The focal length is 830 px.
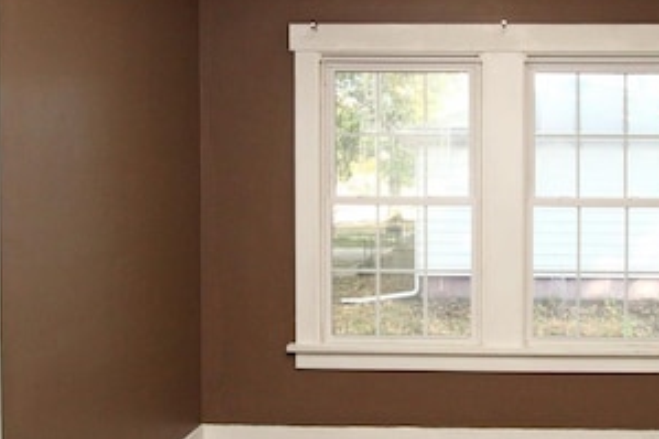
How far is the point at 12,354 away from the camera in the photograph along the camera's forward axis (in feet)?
7.95

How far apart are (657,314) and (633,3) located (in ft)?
5.18

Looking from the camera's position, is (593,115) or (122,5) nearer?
(122,5)

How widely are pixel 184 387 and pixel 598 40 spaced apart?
2671 mm

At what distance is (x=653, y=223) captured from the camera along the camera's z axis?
4227mm

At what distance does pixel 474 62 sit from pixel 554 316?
137 centimetres

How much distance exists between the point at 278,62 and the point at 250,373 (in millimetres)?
1616

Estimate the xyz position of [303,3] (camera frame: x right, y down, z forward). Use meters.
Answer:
(-0.13, -1.10, 4.31)

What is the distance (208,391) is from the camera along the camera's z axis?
4.31 m

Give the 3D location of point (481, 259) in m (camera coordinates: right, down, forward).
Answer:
(0.78, 0.21, 4.24)

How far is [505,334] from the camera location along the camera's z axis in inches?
165

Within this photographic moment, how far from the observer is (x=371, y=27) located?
424 cm

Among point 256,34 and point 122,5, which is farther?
point 256,34

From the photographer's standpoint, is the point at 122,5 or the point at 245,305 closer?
the point at 122,5

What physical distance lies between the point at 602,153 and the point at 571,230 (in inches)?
16.6

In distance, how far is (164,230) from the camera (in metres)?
3.76

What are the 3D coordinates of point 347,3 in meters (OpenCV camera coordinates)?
(0.09, -1.10, 4.30)

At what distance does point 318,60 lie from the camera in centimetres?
429

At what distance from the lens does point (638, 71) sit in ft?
13.9

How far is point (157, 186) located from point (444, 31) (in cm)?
165

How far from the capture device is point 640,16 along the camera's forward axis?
4.20 meters
